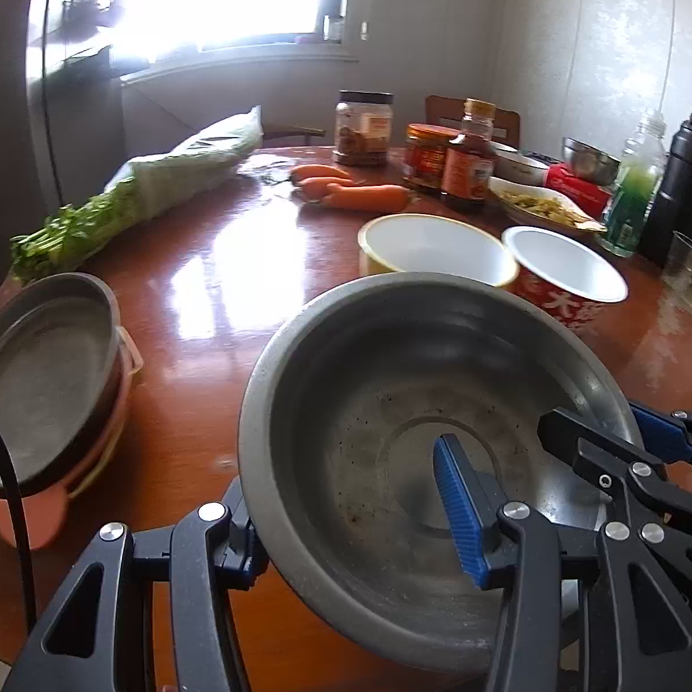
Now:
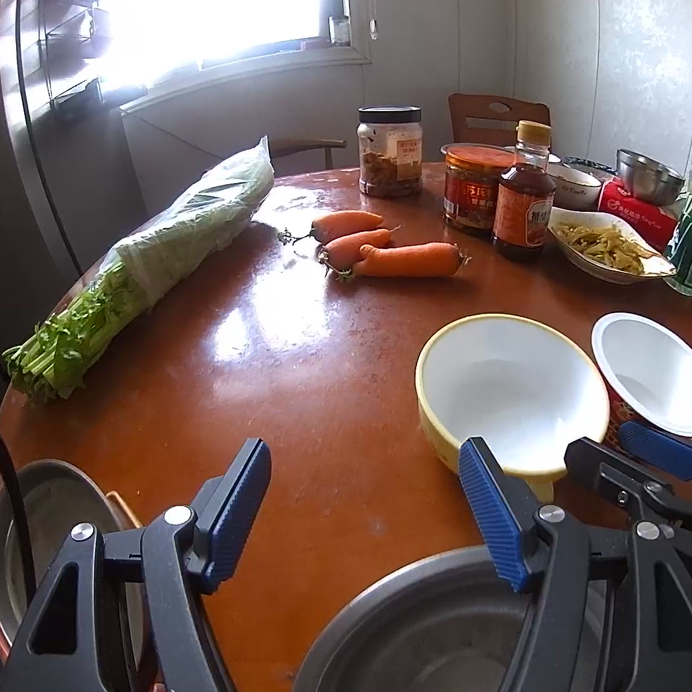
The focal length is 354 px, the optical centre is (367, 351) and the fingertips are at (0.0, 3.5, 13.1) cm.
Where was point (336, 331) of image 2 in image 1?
[301, 237]
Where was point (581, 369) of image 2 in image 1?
[495, 253]
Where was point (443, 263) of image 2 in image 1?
[395, 199]
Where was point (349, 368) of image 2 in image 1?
[310, 256]
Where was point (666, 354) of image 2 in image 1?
[581, 261]
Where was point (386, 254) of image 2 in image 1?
[349, 190]
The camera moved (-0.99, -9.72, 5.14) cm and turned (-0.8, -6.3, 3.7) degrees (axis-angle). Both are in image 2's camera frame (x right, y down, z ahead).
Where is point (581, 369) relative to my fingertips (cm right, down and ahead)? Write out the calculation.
In image 1: (495, 253)
Lens distortion: too large to triangulate
Estimated depth: about 18.6 cm
Right of the camera: about 12.9 cm
Down from the camera: about 1.1 cm
Offset = (right, down, depth) - fingertips = (12.9, 1.1, 18.6) - (0.0, 3.5, 13.1) = (12.9, -2.4, 5.5) cm
If I closed now, would that point be between the fingertips? no
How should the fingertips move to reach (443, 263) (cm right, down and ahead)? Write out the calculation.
In image 1: (395, 199)
Lens distortion: too large to triangulate
Estimated depth: about 31.1 cm
Right of the camera: about 6.9 cm
Down from the camera: about -8.0 cm
Offset = (right, down, depth) - fingertips = (6.9, -8.0, 31.1) - (0.0, 3.5, 13.1) = (6.9, -11.5, 18.0) cm
If I closed now, would that point be between the fingertips? no
